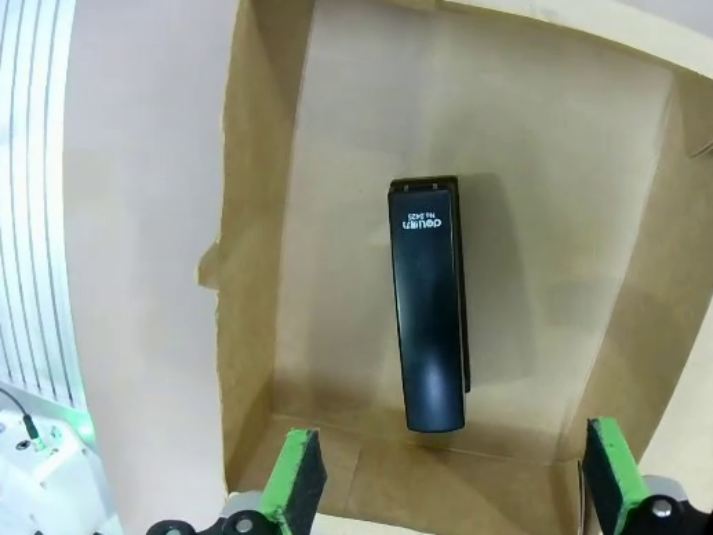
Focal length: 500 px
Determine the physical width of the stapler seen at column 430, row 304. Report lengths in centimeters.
About 3.0 centimeters

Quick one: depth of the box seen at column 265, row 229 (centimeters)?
About 22.3 centimeters

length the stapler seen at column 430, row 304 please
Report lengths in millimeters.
About 119 millimeters

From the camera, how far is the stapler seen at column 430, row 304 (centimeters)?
About 21.7 centimeters

